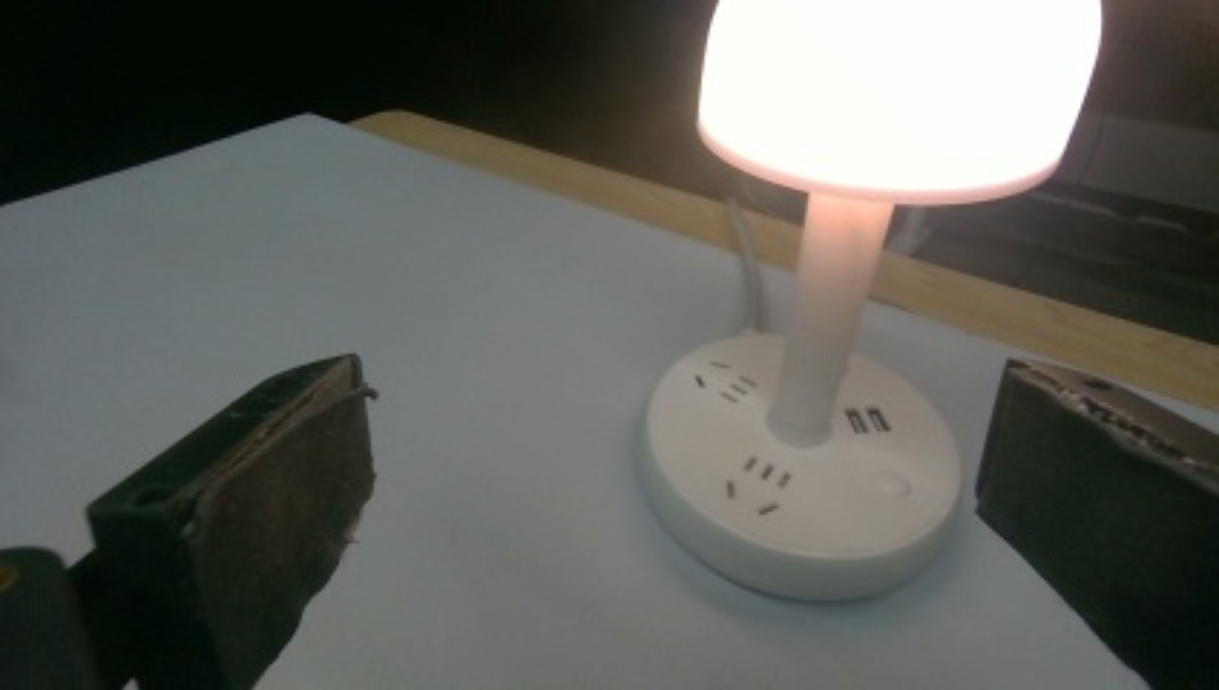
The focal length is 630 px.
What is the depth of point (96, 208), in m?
0.444
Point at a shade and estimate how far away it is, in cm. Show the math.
Pixel: (904, 102)
Edge pixels: (700, 102), (1079, 102)
Span in pixels = 1079 - 700 = 379 px
Physical span ≈ 8.4 cm
Depth = focal length · physical span / span in pixels = 630 · 8.4 / 379 = 14.0 cm
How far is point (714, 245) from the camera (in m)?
0.403
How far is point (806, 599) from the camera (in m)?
0.205
